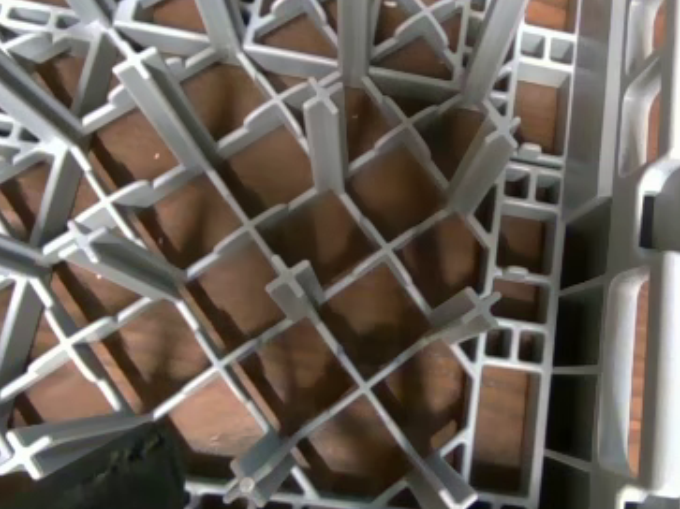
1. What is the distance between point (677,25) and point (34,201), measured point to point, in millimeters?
About 249 mm, straight-line.
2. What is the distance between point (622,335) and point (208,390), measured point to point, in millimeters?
About 157 mm, straight-line.
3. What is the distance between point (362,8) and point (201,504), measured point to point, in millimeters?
About 191 mm, straight-line.
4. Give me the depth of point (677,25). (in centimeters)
Depth: 17.2 cm.
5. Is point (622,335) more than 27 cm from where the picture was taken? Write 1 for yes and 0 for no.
0
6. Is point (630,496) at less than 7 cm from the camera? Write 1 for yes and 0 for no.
0
